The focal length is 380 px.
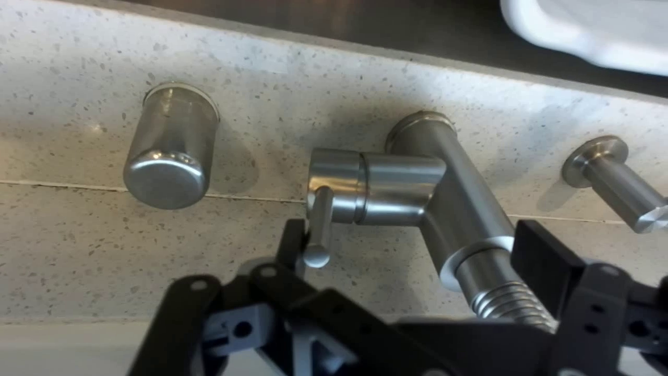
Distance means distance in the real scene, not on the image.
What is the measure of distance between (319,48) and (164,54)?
0.09 metres

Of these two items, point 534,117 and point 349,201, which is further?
point 534,117

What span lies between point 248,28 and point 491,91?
167 millimetres

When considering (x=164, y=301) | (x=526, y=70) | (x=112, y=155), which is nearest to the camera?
(x=164, y=301)

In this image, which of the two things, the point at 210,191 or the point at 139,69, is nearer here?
the point at 139,69

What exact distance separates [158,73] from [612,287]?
0.782ft

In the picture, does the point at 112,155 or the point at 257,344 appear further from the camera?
the point at 112,155

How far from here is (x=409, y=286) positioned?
10.61 inches

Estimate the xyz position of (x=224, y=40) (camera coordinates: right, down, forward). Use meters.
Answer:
(-0.064, -0.085, 0.219)

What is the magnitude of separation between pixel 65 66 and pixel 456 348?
24.7cm

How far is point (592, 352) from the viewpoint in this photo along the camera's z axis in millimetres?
76

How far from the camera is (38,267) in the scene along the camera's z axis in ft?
0.73

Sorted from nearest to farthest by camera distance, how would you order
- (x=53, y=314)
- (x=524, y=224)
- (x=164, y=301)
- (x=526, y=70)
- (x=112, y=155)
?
1. (x=164, y=301)
2. (x=524, y=224)
3. (x=53, y=314)
4. (x=112, y=155)
5. (x=526, y=70)

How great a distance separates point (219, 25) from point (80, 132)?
11.6 cm

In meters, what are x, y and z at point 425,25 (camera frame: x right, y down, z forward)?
(0.072, -0.133, 0.310)

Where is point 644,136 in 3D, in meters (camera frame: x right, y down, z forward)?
(0.255, -0.044, 0.318)

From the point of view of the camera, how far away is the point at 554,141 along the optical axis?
0.31 metres

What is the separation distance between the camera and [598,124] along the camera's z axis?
0.30 m

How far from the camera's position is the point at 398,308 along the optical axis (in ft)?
0.84

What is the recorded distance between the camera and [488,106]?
0.28 m

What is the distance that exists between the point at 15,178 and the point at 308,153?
0.655ft

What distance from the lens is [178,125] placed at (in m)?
0.21

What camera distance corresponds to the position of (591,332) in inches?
3.28
